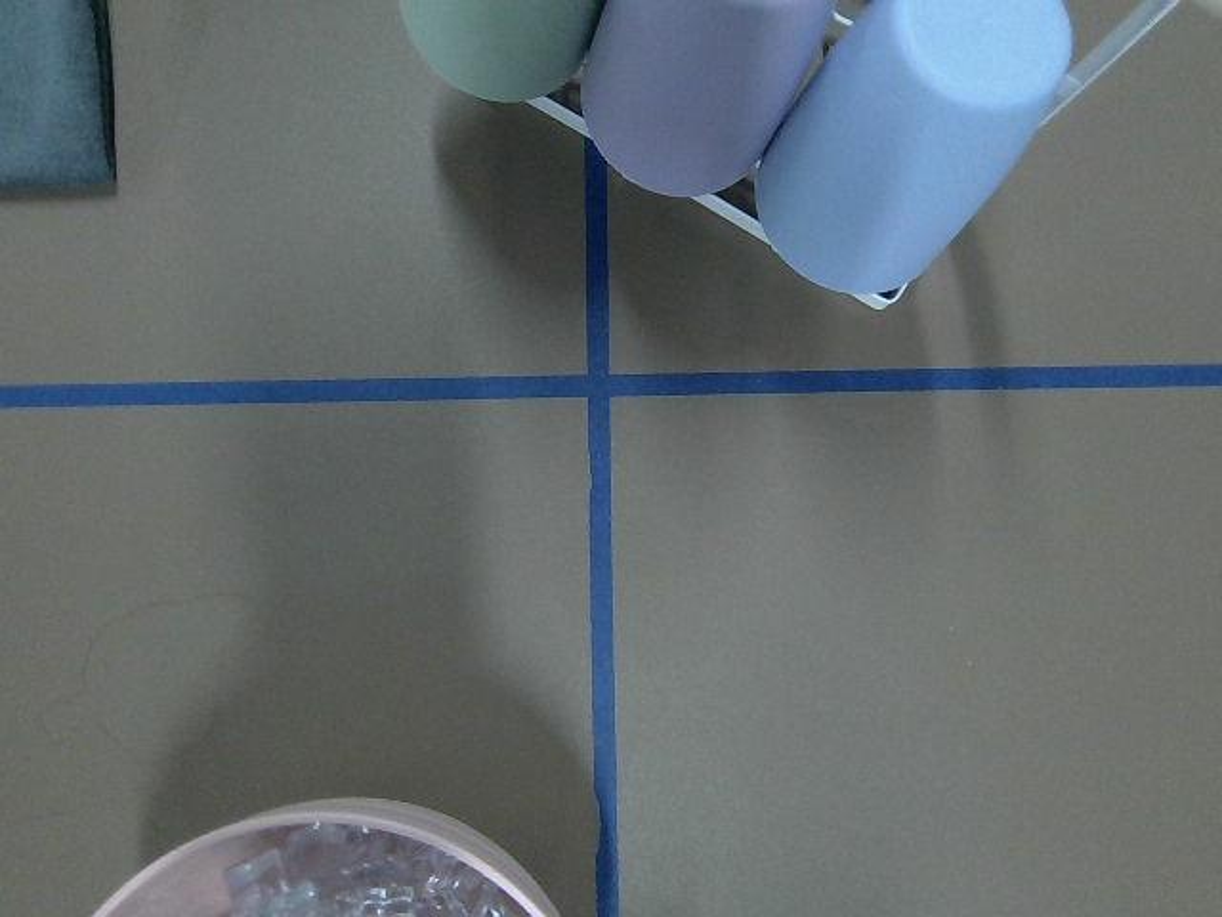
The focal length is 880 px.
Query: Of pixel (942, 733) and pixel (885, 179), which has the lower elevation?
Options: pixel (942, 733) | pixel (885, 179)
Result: pixel (942, 733)
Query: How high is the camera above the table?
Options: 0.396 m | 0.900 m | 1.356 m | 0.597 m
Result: 0.396 m
